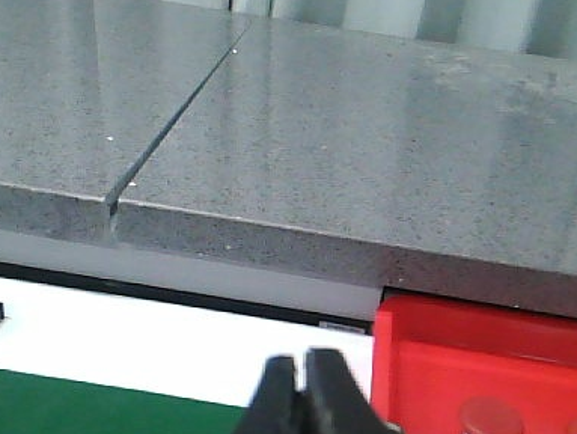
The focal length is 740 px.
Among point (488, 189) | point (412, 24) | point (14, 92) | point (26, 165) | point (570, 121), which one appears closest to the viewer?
point (26, 165)

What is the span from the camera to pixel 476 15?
3.791 feet

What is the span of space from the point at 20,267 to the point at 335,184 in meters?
0.280

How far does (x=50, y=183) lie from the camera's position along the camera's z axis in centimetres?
59.4

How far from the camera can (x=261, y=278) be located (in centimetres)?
61.1

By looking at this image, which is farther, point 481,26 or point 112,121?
point 481,26

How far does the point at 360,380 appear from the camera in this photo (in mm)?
569

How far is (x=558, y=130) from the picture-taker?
0.847 metres

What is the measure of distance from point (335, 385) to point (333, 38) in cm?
103.9

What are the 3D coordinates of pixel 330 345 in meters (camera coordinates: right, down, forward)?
(0.034, 0.105, 0.603)

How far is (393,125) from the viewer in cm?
80.1

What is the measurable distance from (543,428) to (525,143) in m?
0.352

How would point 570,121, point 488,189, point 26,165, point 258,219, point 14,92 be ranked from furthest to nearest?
point 570,121, point 14,92, point 488,189, point 26,165, point 258,219

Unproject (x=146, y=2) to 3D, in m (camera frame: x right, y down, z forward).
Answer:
(-0.217, -0.329, 1.141)

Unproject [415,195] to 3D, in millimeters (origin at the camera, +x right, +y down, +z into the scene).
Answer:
(111, -19, 651)

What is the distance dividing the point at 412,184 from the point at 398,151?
0.249 ft

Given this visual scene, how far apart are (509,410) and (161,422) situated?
7.95 inches

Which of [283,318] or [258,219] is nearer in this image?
[258,219]

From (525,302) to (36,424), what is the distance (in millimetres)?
363

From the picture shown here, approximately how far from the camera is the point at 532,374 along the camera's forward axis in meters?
0.593

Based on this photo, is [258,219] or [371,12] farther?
[371,12]

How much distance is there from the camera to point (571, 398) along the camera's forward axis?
571 mm

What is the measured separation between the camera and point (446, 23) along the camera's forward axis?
3.816 feet
